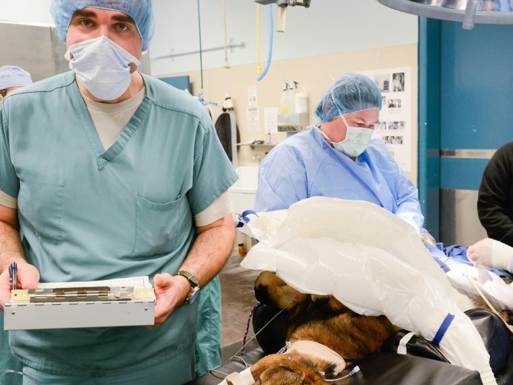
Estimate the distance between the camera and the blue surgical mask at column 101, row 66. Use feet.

4.6 ft.

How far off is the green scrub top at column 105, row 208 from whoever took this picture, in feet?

4.7 ft.

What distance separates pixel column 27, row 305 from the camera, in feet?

4.0 ft.

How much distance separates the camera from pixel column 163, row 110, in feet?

5.0 ft.

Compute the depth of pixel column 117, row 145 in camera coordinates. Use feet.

4.8 ft.

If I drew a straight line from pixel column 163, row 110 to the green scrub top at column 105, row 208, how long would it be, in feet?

0.9 ft.

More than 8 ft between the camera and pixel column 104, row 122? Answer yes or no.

No.

